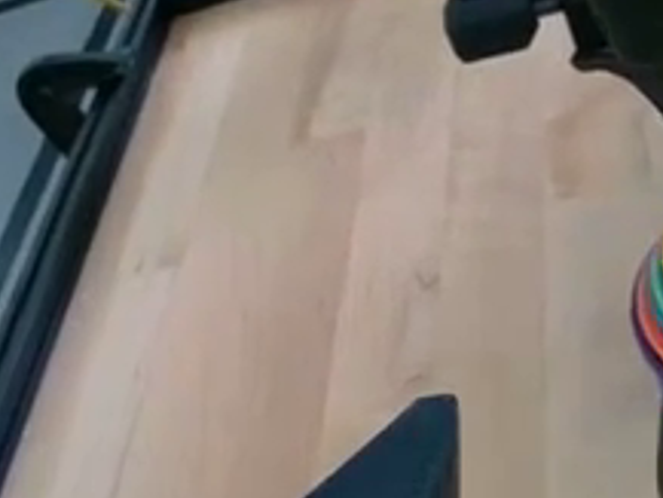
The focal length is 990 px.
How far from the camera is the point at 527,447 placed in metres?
0.344

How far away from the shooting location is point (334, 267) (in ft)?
1.473

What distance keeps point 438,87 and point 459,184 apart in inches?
2.90

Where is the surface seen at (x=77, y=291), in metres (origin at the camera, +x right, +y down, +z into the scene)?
(-0.125, 0.022, 0.521)

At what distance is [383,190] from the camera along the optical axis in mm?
468

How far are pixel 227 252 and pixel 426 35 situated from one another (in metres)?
0.159

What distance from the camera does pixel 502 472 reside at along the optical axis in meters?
0.342

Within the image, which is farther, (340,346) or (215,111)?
(215,111)

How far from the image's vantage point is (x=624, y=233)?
0.386 m

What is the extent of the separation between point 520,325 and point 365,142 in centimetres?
15.4

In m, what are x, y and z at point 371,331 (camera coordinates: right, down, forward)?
(0.018, 0.034, 0.413)

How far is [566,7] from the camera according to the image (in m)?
0.303

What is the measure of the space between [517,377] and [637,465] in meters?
0.061

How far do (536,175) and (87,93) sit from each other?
303mm

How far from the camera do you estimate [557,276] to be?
387mm

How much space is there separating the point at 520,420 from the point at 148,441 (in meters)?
0.165

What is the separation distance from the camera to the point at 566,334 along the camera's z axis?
1.205 feet

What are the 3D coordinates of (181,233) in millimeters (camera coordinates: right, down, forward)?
(-73, -7, 515)

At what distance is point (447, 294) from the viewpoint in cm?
40.8
